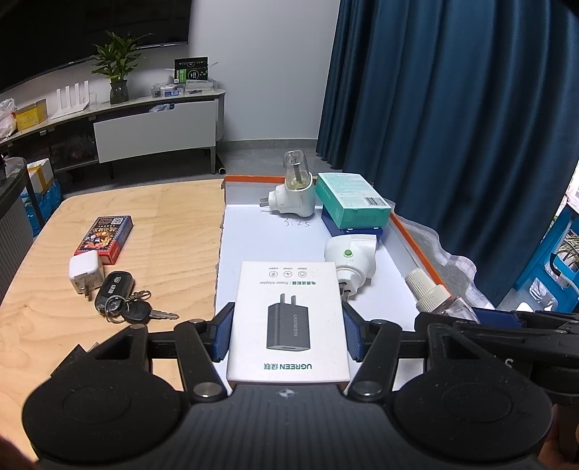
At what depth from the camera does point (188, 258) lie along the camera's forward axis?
0.313 m

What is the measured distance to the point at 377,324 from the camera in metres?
0.106

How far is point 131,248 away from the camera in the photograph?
1.034 feet

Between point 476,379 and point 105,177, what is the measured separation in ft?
5.707

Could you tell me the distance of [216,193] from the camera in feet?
1.472

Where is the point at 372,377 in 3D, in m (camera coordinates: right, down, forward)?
(0.023, 0.038, 0.064)

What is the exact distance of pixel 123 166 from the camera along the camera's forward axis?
4.669 feet

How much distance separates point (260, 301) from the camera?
139mm

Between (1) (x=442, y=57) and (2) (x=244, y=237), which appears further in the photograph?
(1) (x=442, y=57)

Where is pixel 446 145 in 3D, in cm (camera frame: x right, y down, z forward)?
(66.1, -38.6, 96.0)

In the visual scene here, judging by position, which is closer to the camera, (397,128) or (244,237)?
(244,237)

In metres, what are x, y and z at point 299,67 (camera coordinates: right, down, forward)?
(0.064, -1.097, 1.523)

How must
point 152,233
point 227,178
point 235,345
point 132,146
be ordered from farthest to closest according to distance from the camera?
point 132,146 > point 227,178 > point 152,233 > point 235,345

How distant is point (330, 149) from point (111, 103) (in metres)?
1.354

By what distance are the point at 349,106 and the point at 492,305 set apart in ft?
4.225

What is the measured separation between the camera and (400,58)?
106.8 cm

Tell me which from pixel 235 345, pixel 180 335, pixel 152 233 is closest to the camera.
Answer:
pixel 180 335

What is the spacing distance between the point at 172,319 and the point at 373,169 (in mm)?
1457

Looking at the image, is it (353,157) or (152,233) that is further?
(353,157)

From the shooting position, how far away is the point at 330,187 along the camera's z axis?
0.354m

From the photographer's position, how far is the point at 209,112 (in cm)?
115.4

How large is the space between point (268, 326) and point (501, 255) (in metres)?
1.007

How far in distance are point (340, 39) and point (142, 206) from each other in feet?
5.195
